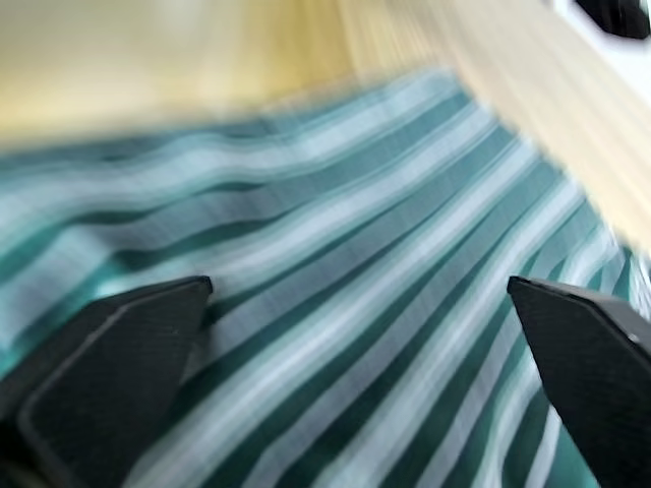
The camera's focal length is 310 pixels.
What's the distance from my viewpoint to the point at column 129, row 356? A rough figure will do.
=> 6 centimeters
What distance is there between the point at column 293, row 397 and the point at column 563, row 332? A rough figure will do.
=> 7 centimeters
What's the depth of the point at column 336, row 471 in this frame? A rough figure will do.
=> 9 centimeters
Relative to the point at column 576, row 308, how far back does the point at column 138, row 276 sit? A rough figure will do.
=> 3 centimeters
